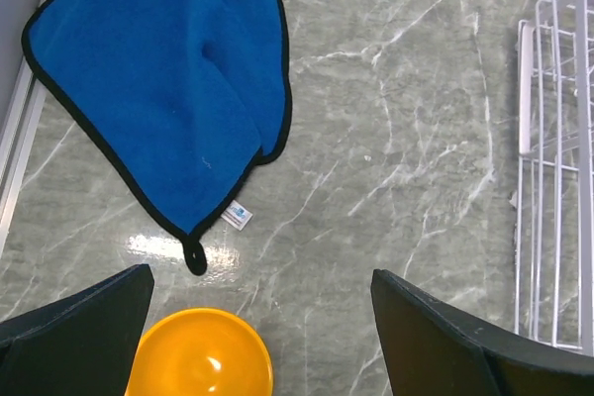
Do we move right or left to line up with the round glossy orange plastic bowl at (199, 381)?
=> It's left for the round glossy orange plastic bowl at (199, 381).
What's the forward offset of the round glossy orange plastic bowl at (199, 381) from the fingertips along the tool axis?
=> 2.7 centimetres from the fingertips.
